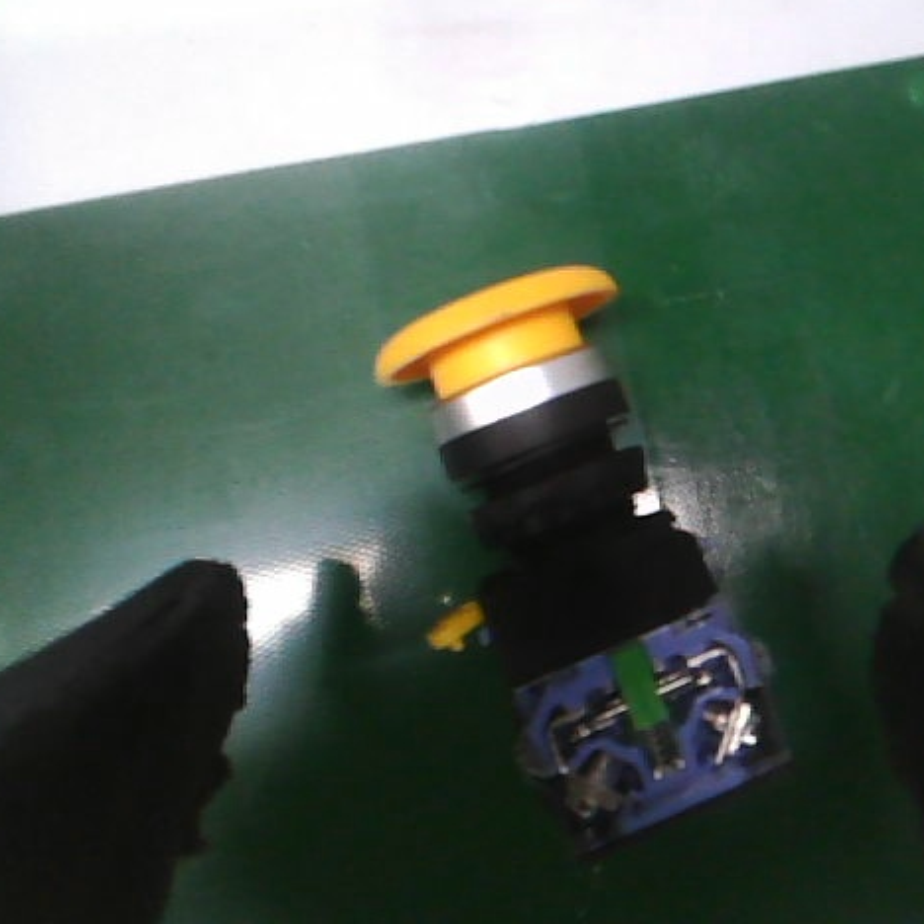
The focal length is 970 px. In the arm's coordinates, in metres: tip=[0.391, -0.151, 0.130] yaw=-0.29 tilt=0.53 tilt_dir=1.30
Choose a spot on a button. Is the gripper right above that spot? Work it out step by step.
Button: at (571, 609)
Where the gripper would land: (569, 667)
Error right in the image ≈ 0.000 m
Error up in the image ≈ 0.008 m
Image right, in the arm's axes = (cos(yaw), sin(yaw)) = (cos(-0.29), sin(-0.29)) = (0.958, -0.286)
Image up, in the arm's axes = (-sin(yaw), cos(yaw)) = (0.286, 0.958)
Move = error right · image right + error up · image up = 0.000 · (0.958, -0.286) + 0.008 · (0.286, 0.958) = (0.002, 0.008) m
Target = tip + move = (0.391, -0.151) + (0.002, 0.008) = (0.393, -0.143) m
Length of the move = √(0.002² + 0.008²) = 0.008 m
Lined up (within 0.02 m)? 0.008 < 0.02, so yes
